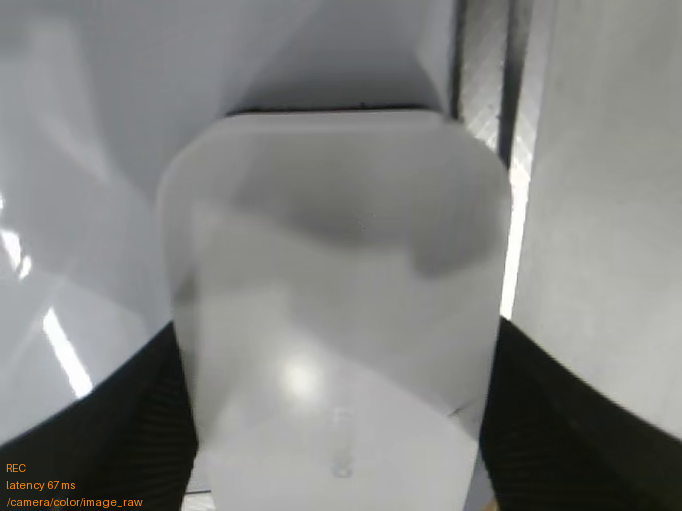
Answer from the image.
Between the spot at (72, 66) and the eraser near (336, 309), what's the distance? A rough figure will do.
3 inches.
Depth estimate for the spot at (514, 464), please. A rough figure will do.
4 inches.
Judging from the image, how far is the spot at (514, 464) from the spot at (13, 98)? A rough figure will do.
5 inches.
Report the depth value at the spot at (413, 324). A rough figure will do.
4 inches.
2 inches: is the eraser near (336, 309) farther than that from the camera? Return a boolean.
True
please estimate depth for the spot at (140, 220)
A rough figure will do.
5 inches.
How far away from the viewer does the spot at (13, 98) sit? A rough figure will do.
4 inches.
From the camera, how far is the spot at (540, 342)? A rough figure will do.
6 inches.
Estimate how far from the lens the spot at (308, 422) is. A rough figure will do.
4 inches.
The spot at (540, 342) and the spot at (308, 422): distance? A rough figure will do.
4 inches.
